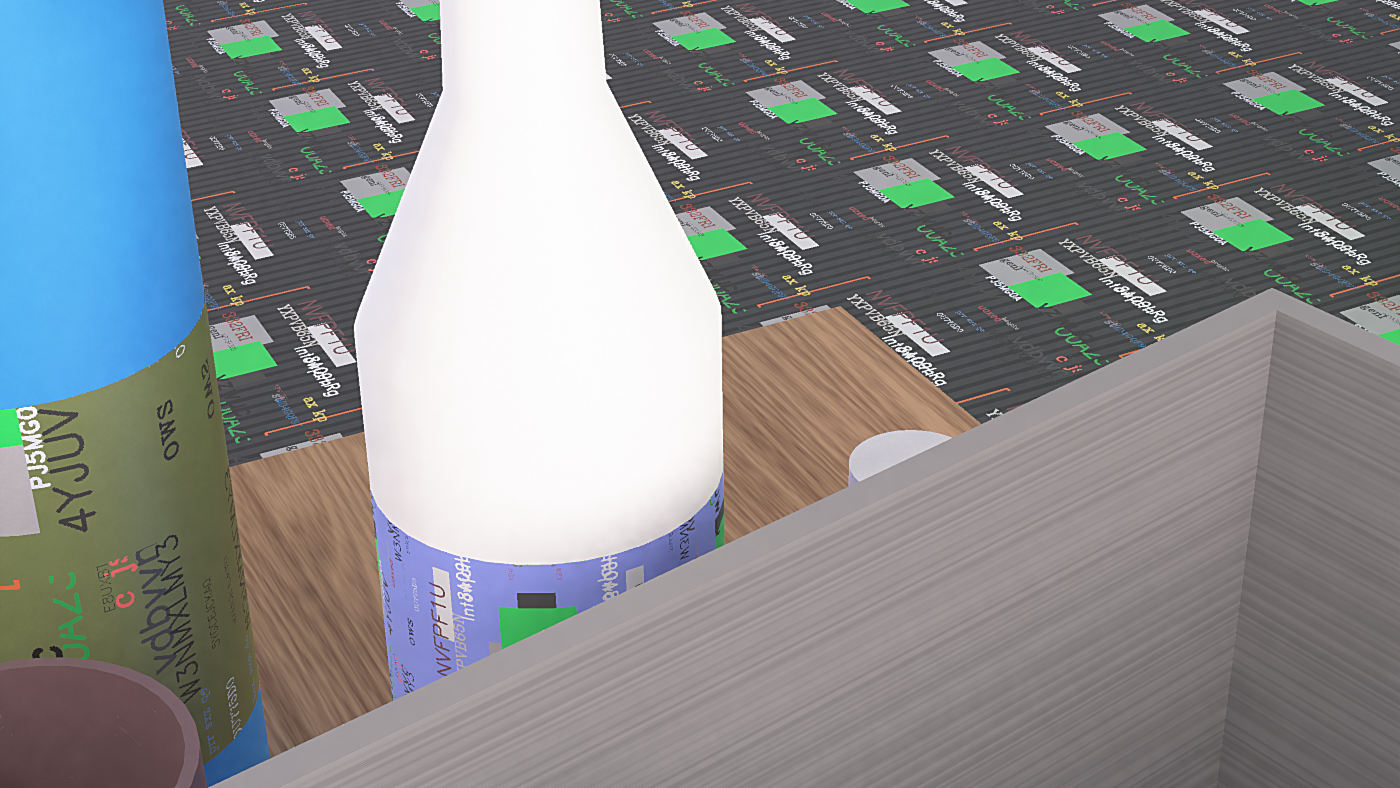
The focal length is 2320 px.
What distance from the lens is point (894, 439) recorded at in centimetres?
54.4

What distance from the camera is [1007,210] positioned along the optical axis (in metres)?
2.350

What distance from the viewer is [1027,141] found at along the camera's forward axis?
2.494m

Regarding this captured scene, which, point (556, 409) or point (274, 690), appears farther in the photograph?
point (274, 690)

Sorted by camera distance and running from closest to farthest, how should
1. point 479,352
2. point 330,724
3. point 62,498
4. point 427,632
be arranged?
point 479,352 → point 427,632 → point 62,498 → point 330,724

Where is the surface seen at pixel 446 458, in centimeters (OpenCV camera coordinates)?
(-5.0, 1.3, 45.7)

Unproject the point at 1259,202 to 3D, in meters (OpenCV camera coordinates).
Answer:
(0.569, -0.195, 2.357)

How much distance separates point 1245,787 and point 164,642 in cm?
26.7

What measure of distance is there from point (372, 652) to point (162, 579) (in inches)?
5.71

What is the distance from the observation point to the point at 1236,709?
56.4 cm

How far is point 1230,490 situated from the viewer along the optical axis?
0.528 meters

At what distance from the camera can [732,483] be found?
0.766m

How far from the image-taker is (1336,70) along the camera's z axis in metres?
2.647

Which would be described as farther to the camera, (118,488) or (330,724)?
(330,724)

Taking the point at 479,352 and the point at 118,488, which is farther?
the point at 118,488

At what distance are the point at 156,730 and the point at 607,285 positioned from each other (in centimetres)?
14.9

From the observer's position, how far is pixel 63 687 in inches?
20.07

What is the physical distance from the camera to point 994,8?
9.284ft

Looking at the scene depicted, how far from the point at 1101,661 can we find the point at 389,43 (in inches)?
92.07

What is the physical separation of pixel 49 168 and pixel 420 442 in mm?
105

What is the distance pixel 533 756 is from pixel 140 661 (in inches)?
6.99

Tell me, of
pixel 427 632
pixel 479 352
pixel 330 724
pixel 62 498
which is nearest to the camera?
pixel 479 352

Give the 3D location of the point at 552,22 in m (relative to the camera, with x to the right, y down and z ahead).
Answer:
(-0.028, -0.069, 0.432)
